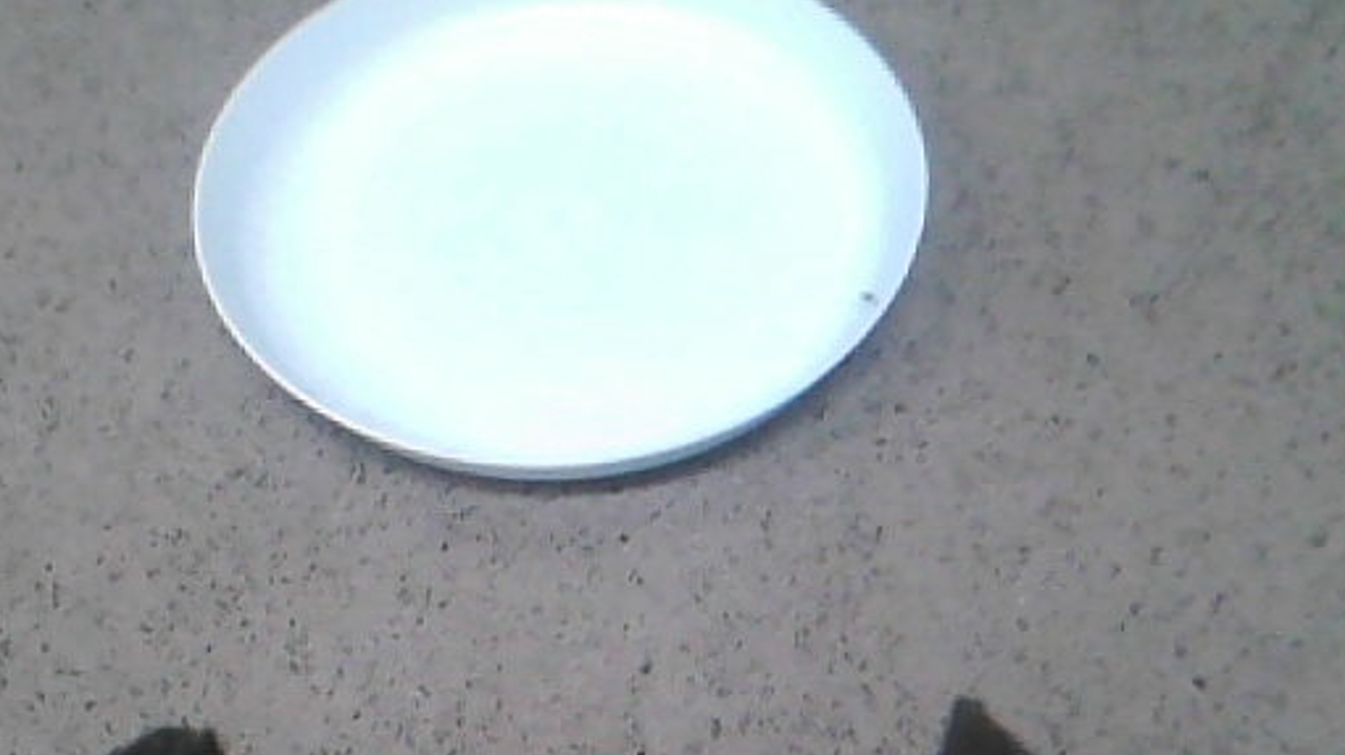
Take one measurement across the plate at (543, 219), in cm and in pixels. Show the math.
Actual size ≈ 17.9 cm
Opposite edges: (196, 218), (922, 218)
Size in pixels = 922 - 196 = 726 px
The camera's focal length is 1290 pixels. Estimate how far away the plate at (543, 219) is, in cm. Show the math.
Depth = focal length · actual size / size in pixels = 1290 · 17.9 / 726 = 31.8 cm
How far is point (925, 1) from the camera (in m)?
0.380
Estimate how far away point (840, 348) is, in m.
0.296
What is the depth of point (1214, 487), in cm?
28.8
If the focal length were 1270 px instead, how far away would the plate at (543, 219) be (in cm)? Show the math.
Depth = focal length · actual size / size in pixels = 1270 · 17.9 / 726 = 31.3 cm
